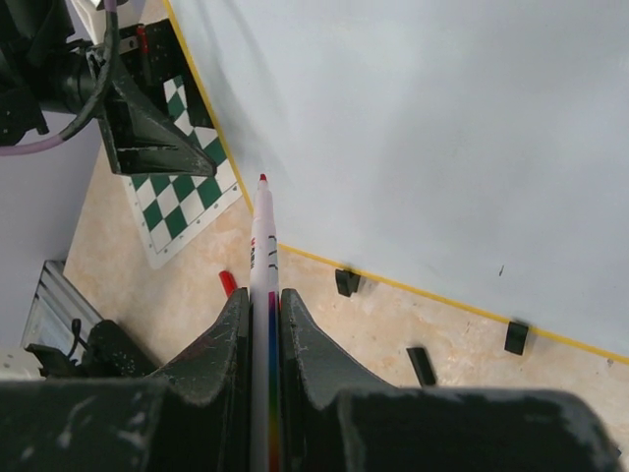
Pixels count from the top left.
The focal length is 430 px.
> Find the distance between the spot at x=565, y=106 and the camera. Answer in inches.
8.2
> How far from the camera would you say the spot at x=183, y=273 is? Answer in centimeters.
56.3
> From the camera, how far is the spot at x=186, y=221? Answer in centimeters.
56.6
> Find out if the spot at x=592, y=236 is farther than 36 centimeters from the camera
no
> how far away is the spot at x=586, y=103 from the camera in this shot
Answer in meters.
0.203
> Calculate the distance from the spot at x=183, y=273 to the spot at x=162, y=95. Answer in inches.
9.8
